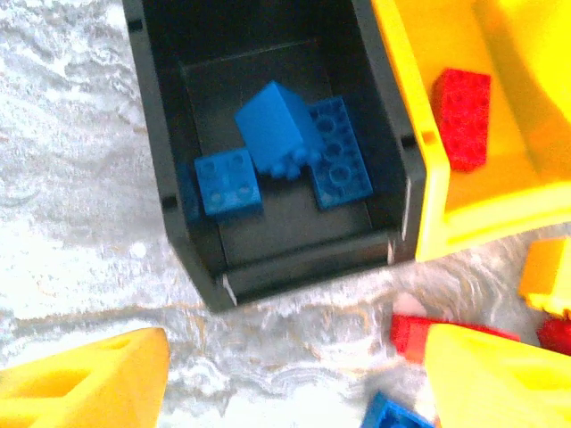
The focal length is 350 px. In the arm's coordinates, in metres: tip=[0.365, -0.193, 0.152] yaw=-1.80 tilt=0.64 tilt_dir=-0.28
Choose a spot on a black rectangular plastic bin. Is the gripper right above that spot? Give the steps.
Black rectangular plastic bin: pixel (303, 268)
Spot straight below the gripper: (287, 309)
Error right in the picture ≈ 0.009 m
Error up in the picture ≈ 0.024 m
Picture right, in the arm's axes = (cos(yaw), sin(yaw)) = (cos(-1.80), sin(-1.80)) = (-0.227, -0.974)
Picture up, in the arm's axes = (-sin(yaw), cos(yaw)) = (0.974, -0.227)
Move = error right * picture right + error up * picture up = 0.009 * (-0.227, -0.974) + 0.024 * (0.974, -0.227) = (0.021, -0.014) m
Goal = tip + move = (0.365, -0.193) + (0.021, -0.014) = (0.386, -0.207) m
Length of the move = sqrt(0.021^2 + (-0.014)^2) = 0.025 m
Lined up (within 0.02 m)? 0.025 >= 0.02, so no
